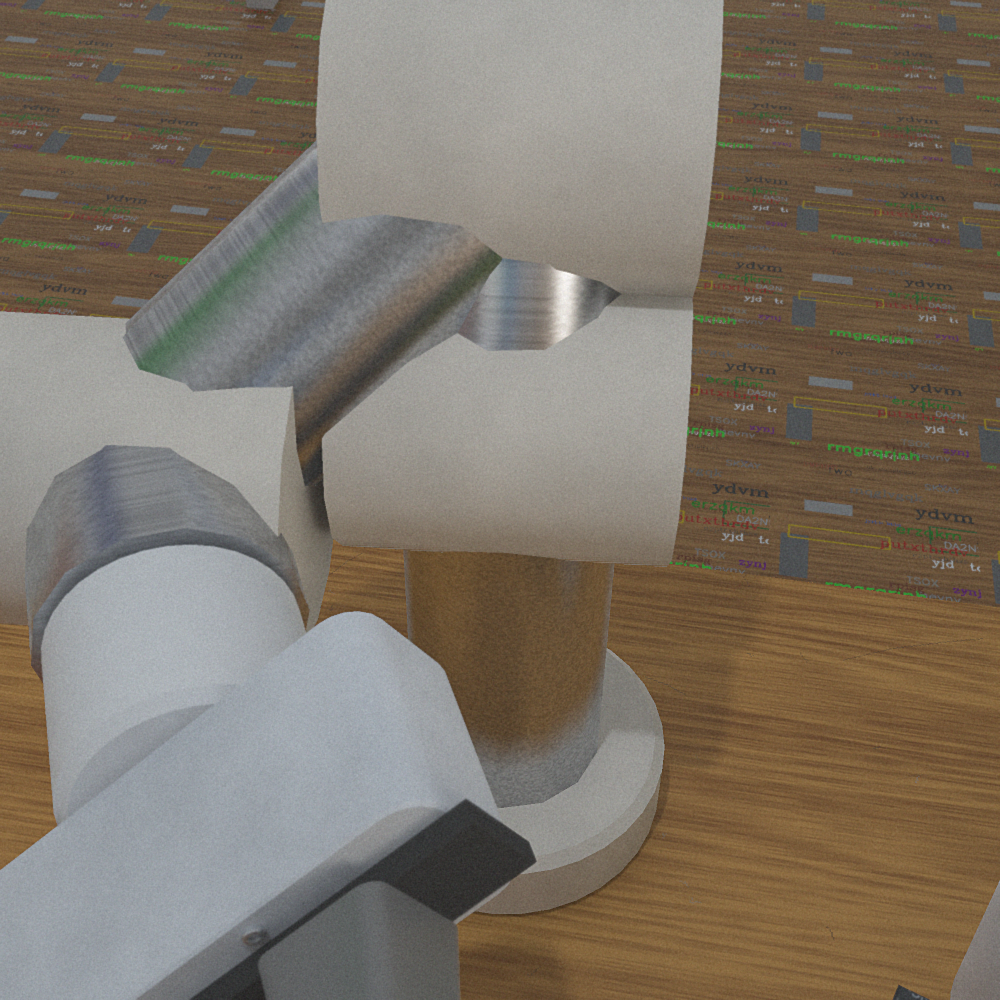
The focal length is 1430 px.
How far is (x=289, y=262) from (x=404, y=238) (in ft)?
0.104

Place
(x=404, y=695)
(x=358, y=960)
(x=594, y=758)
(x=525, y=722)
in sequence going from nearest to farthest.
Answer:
(x=358, y=960)
(x=404, y=695)
(x=525, y=722)
(x=594, y=758)

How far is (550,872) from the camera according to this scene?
51.1 centimetres

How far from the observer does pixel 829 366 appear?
1.783m

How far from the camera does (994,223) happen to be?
6.635ft

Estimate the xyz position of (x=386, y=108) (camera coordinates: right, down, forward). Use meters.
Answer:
(-0.029, -0.098, 0.360)

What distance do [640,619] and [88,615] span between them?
0.341 m

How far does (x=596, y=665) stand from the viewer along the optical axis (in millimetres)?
497

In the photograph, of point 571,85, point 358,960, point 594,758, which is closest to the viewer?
point 358,960

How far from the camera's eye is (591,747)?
0.532m

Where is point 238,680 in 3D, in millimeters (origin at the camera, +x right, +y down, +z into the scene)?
(-58, 40, 318)

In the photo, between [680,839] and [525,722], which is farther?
[680,839]

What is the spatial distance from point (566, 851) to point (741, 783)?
9.7cm

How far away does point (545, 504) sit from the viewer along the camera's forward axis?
402mm

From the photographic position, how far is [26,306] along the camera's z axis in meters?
1.859

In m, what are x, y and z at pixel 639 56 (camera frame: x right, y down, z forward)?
(0.035, -0.110, 0.355)

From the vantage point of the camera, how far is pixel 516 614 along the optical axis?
45.2 cm

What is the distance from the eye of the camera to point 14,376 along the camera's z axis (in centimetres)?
38.6

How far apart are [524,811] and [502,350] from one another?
0.662 ft

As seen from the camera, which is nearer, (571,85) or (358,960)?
(358,960)

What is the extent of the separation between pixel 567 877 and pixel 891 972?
12.2 centimetres

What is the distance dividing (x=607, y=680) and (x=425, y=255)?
243mm

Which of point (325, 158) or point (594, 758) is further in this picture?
point (594, 758)
